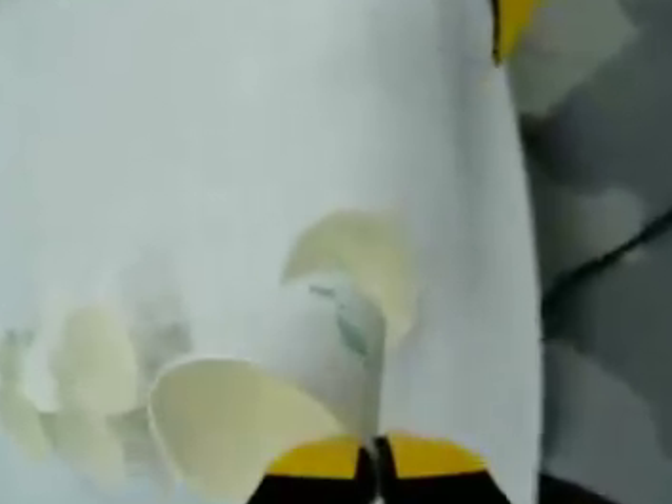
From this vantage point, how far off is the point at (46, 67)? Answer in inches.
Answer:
About 11.7 in
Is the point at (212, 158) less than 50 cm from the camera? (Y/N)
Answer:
Y
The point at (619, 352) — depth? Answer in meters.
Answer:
About 0.227 m
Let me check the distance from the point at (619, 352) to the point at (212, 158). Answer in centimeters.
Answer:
About 32.6 cm
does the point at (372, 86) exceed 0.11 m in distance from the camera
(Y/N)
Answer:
Y
